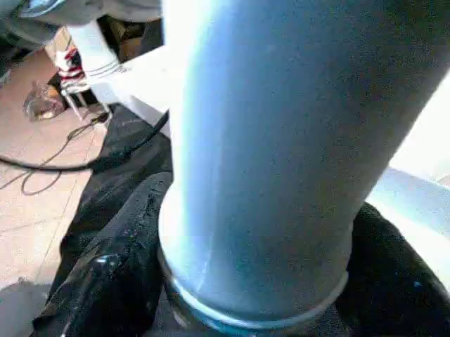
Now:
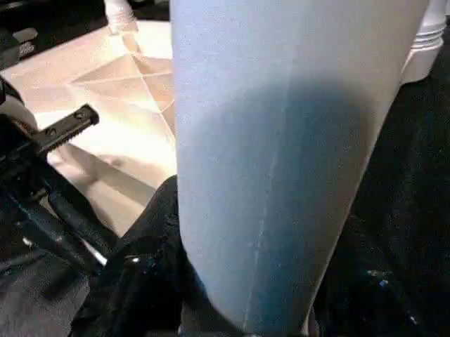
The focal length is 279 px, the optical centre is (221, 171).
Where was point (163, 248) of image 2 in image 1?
on the gripper
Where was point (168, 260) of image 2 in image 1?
on the gripper
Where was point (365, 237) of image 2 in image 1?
on the gripper
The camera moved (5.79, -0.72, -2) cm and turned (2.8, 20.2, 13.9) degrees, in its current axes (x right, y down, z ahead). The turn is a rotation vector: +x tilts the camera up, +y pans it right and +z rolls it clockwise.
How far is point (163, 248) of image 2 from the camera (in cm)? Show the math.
Match in image 1: it moves with the camera, so can't triangulate
Depth by eye ≈ 6.8 cm
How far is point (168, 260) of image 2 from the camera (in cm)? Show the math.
Match in image 1: it moves with the camera, so can't triangulate
Depth by eye ≈ 6.8 cm
